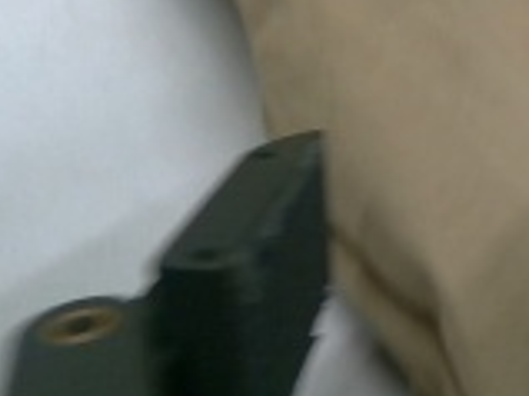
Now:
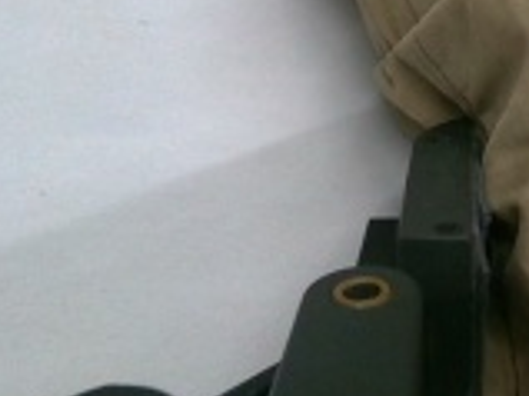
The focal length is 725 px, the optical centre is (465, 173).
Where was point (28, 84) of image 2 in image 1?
out of view
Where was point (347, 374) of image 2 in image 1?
on the gripper
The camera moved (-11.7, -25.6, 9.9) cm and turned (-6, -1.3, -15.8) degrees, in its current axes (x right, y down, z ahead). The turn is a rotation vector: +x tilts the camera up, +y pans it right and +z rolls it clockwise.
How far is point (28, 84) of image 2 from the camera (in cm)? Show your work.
In image 1: out of view, so can't triangulate
Depth by eye ≈ 9.8 cm
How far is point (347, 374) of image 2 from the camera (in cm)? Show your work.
In image 1: it moves with the camera, so can't triangulate
Depth by eye ≈ 6.2 cm
